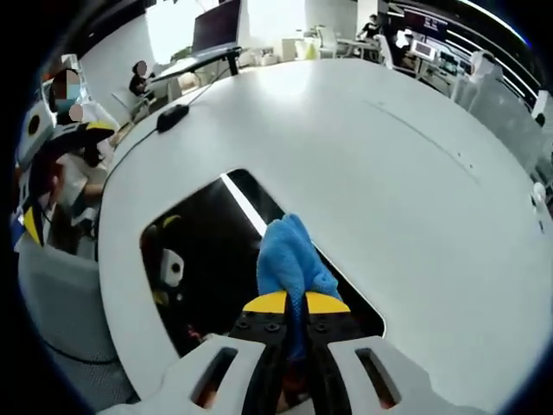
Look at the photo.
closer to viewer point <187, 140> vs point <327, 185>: point <327, 185>
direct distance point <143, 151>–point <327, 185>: 0.368 m
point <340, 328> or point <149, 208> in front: point <340, 328>
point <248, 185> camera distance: 0.193 m
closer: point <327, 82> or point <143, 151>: point <143, 151>
